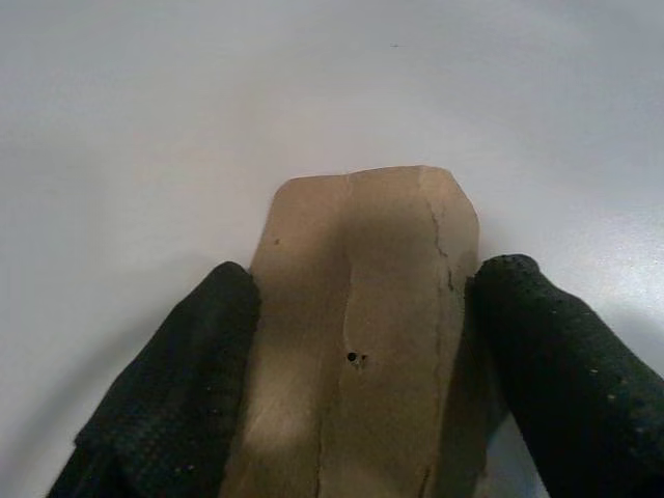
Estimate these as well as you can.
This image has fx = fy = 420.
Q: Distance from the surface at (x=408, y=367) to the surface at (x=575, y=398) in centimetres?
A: 2.8
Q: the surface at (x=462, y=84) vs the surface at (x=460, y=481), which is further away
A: surface at (x=462, y=84)
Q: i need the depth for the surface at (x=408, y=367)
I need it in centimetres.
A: 8.0
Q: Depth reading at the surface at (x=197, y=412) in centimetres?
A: 6.4
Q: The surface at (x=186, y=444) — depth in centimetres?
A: 6.1
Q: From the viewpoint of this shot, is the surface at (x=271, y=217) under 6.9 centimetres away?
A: No.
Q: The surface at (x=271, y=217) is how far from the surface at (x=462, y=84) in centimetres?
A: 7.6
